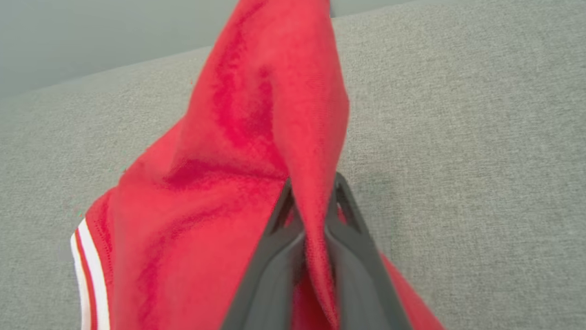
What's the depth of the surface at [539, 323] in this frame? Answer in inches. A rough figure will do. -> 6 in.
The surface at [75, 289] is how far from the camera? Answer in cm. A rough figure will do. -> 23 cm.
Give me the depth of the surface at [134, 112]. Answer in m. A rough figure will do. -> 0.32 m.
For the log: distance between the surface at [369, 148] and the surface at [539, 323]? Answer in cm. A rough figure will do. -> 13 cm.
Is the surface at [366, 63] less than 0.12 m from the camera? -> No.
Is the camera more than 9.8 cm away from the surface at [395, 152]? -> Yes.
